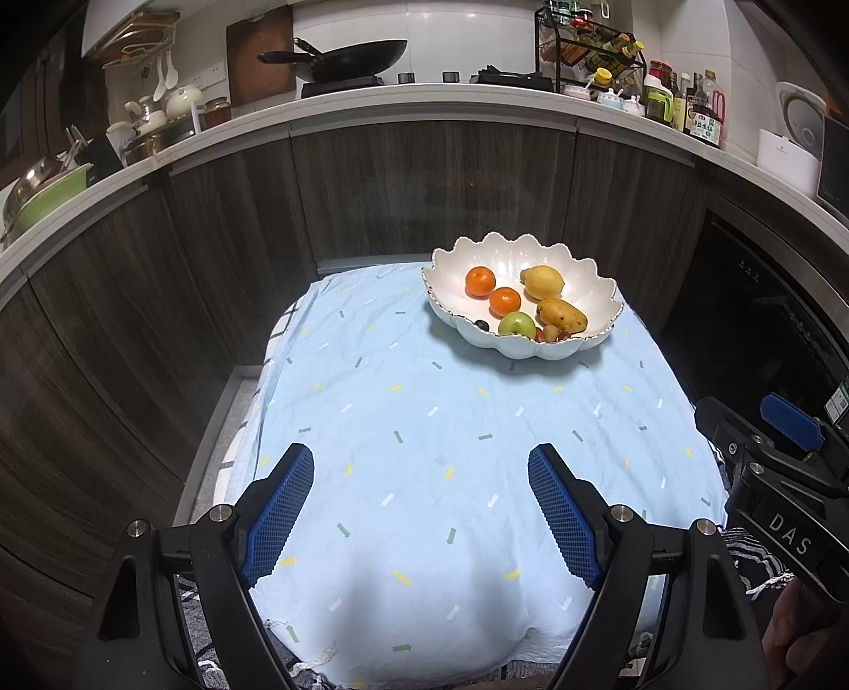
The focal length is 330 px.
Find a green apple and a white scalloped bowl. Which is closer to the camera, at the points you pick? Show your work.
Green apple: at (517, 325), depth ≈ 38.1 cm
White scalloped bowl: at (578, 276), depth ≈ 47.3 cm
Compare the depths: 38.1 < 47.3
Answer: green apple
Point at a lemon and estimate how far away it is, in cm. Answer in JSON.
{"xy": [542, 281], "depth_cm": 45.0}
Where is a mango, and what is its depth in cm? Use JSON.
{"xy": [562, 313], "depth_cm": 40.9}
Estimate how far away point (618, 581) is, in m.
0.048
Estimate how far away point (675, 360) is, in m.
0.751
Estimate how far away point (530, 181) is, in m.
0.586
